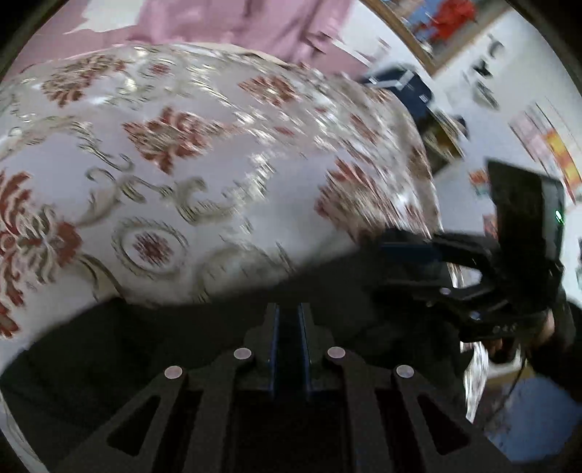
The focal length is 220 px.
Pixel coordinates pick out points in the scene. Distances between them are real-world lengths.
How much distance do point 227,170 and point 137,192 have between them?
0.104 metres

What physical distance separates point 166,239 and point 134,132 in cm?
18.2

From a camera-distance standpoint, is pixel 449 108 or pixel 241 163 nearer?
pixel 241 163

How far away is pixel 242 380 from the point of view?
66 millimetres

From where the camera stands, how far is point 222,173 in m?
0.230

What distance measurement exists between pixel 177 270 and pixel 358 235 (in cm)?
20.1

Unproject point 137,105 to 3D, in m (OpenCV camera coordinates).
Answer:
(-0.251, -0.245, 0.248)

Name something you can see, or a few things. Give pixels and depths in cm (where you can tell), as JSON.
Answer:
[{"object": "dark garment", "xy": [146, 346]}, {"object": "dark blue box", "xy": [404, 87], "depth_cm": 76.4}]

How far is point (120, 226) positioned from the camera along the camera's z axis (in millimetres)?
160

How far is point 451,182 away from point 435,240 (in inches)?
84.66

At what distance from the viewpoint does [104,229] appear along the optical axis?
0.473 feet

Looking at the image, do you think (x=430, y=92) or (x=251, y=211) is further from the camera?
(x=430, y=92)

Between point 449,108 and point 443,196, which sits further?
point 443,196

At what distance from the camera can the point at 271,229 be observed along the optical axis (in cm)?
22.3

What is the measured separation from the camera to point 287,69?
1.807 feet

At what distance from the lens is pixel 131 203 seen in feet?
0.580

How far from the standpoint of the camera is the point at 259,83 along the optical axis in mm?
435

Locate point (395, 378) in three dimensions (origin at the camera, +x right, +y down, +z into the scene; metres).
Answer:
(0.036, 0.042, 0.060)
